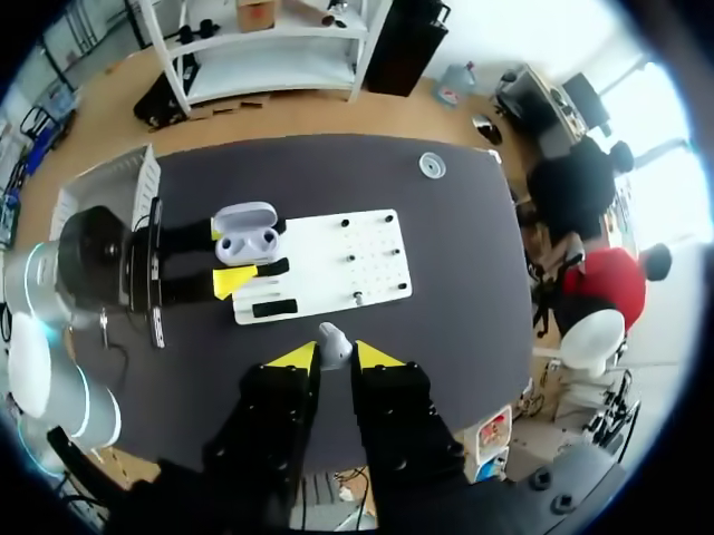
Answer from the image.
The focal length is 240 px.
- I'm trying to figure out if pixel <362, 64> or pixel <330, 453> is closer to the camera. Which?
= pixel <330, 453>
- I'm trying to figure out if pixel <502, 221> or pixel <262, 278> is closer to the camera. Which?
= pixel <262, 278>
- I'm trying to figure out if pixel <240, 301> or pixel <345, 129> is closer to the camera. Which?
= pixel <240, 301>
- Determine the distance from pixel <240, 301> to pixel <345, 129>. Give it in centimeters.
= 129.9
